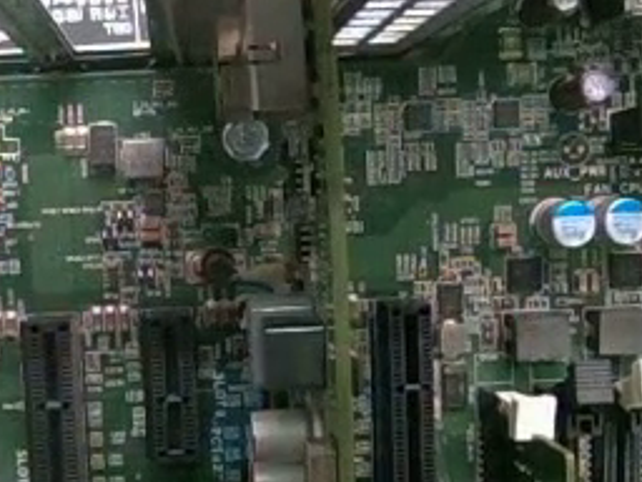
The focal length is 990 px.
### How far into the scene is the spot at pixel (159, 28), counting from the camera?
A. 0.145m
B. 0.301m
A

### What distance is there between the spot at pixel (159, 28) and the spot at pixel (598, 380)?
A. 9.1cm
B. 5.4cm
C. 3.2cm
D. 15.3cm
A

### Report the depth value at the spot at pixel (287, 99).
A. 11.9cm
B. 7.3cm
A

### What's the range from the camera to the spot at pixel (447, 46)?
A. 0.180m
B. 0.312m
A

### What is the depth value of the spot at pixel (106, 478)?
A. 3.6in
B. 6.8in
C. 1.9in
B

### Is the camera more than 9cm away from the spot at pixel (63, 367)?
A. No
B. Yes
B

